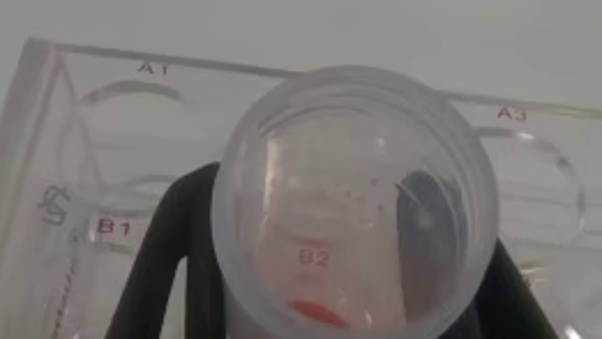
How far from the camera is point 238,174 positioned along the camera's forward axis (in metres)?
0.096

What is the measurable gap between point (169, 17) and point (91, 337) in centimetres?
11.7

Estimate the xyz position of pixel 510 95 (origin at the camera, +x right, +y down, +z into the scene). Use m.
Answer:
(0.067, -0.023, 0.249)

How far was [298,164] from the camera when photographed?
113mm

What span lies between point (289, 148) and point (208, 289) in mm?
25

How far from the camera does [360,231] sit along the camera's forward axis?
0.118 m

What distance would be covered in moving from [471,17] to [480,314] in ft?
0.622

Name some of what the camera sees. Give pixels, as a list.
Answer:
- clear plastic tube rack [63, 222]

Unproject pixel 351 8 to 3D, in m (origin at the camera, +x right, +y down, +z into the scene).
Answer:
(0.017, -0.055, 0.264)

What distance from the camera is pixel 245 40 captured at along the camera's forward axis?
0.831 ft

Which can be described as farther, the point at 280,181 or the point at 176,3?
the point at 176,3

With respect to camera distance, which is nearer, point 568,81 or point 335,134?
point 335,134

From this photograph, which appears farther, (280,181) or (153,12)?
(153,12)

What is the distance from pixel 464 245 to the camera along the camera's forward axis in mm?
94

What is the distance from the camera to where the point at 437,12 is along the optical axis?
0.873 ft

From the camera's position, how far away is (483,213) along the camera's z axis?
0.093 meters

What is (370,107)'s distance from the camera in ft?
0.343

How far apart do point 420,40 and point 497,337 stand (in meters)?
0.181
